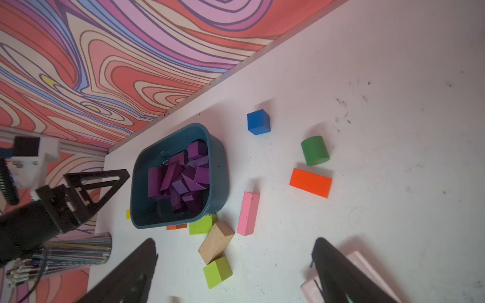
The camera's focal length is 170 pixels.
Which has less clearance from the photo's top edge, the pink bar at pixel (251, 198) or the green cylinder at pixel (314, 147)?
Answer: The green cylinder
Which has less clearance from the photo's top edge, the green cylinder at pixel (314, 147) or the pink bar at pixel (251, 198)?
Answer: The green cylinder
